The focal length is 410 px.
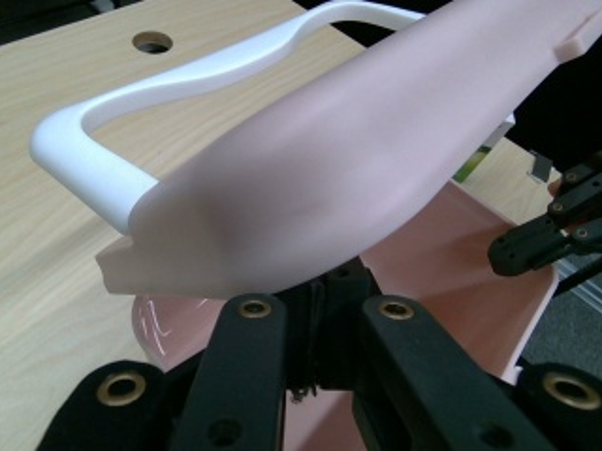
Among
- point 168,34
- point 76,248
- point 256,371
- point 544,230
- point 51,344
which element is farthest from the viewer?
point 168,34

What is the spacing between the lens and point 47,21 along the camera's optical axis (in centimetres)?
143.6

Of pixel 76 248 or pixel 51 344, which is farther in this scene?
pixel 76 248

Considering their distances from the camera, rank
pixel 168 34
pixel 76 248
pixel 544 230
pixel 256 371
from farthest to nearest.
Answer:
pixel 168 34 > pixel 76 248 > pixel 544 230 > pixel 256 371

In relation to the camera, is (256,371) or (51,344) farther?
(51,344)

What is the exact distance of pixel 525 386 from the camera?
0.060 m

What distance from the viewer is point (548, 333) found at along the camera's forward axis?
120.7 cm

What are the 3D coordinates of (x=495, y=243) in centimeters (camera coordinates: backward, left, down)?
(-26.1, -11.9, 1.1)

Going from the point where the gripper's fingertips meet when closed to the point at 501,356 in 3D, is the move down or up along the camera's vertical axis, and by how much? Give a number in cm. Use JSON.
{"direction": "down", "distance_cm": 6.4}

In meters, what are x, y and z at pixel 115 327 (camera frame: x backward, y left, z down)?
(-0.297, 0.140, 0.078)

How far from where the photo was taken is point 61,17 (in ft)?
4.797

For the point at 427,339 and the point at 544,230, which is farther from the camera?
the point at 544,230

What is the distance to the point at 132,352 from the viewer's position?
0.955 feet

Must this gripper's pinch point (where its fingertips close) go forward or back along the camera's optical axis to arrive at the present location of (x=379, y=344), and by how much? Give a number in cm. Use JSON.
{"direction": "back", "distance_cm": 4.7}

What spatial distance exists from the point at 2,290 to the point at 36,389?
84 millimetres

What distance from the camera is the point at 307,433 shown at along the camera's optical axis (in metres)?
0.291

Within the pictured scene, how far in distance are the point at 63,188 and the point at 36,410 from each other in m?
0.188

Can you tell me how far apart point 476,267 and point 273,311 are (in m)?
0.268

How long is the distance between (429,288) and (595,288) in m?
1.289

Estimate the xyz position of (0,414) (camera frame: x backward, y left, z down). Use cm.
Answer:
(-24.8, 19.5, 12.3)

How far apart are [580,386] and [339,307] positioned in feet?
0.131

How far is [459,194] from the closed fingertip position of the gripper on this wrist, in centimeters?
20.6

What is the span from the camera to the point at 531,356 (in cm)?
115.5

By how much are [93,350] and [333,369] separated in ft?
0.858

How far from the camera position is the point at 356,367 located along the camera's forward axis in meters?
0.082

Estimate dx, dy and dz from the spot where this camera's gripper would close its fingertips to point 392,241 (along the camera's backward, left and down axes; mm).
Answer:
(-234, -75, 6)

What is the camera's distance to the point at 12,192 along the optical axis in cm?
33.7
